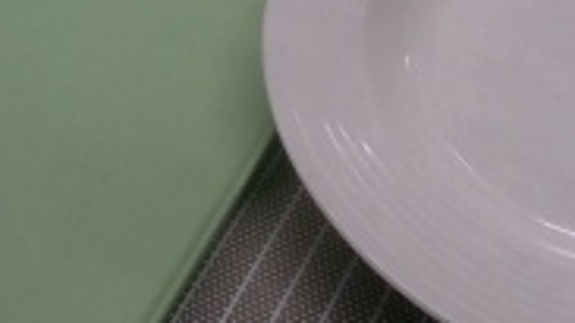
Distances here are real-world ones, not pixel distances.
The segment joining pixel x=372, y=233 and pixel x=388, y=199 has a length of 0.012 m.
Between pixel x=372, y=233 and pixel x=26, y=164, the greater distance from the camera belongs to pixel x=26, y=164.
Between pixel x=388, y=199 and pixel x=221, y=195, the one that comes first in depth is pixel x=388, y=199.
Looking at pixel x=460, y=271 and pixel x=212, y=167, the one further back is pixel x=212, y=167.
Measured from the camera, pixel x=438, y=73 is 0.225 m away.
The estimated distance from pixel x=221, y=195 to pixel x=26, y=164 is 0.068 m.
